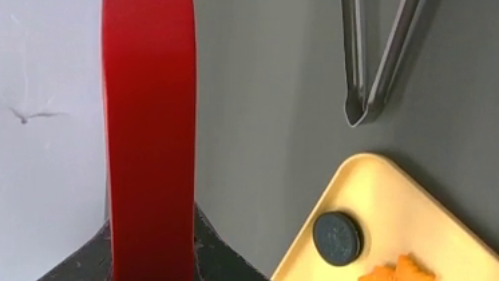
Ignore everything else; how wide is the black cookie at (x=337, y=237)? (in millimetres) 44 mm
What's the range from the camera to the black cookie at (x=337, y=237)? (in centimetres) 44.2 cm
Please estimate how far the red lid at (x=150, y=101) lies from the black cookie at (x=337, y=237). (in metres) 0.412 m
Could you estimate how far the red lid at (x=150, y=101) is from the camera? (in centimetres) 6.7 cm
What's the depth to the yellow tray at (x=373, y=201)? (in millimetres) 423 mm
